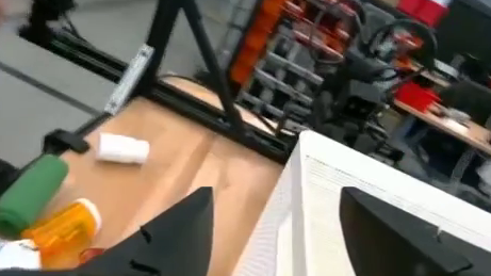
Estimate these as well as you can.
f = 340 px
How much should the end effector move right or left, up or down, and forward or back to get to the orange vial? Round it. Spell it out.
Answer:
left by twenty centimetres; down by sixteen centimetres; forward by twenty-one centimetres
